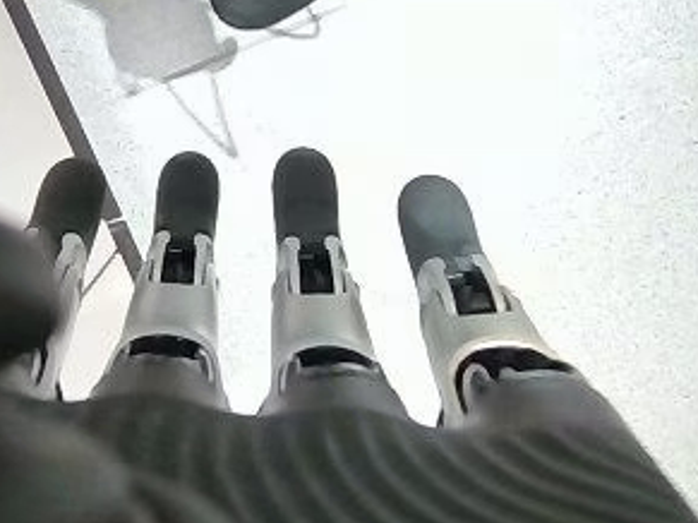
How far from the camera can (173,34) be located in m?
0.499

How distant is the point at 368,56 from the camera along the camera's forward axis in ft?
1.704

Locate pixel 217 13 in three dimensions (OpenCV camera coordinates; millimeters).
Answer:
(-94, -181, 498)

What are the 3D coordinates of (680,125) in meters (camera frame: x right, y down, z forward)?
(0.225, -0.097, 0.552)

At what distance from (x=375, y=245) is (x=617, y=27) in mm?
223

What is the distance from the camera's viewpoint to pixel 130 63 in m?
0.499

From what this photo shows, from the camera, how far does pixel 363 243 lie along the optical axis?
1.841 feet

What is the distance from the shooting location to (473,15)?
0.518m

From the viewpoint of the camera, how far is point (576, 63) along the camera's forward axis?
0.532m

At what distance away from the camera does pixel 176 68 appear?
19.92 inches

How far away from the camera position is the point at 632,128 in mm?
550

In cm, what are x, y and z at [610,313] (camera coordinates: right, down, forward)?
(18.9, 3.6, 59.1)

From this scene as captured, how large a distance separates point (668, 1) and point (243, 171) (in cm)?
31.1

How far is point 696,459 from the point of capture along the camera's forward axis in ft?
2.059
